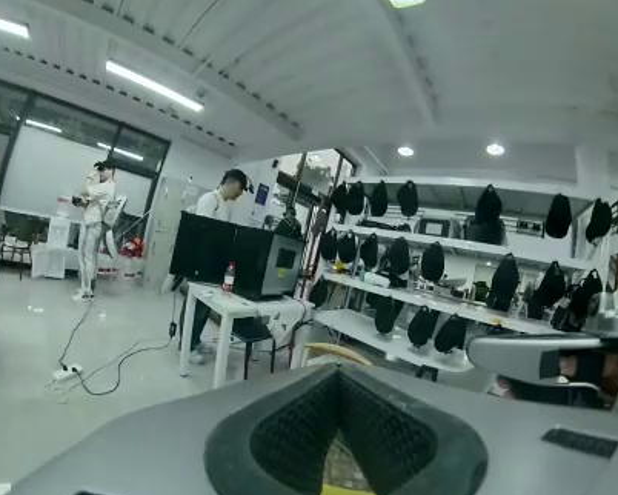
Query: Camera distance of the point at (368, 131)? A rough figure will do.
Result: 2.5 m, roughly.
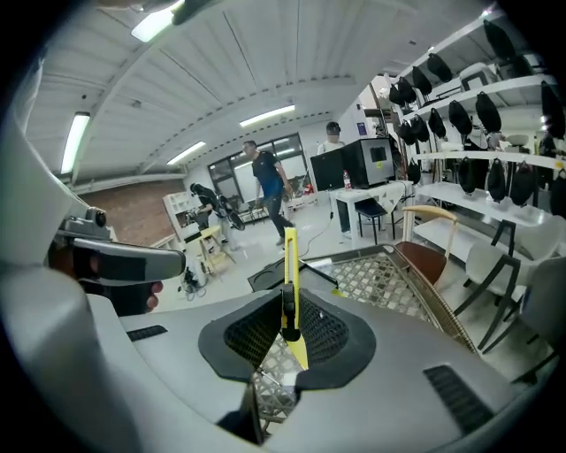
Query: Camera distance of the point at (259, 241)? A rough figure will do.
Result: 2.7 m, roughly.
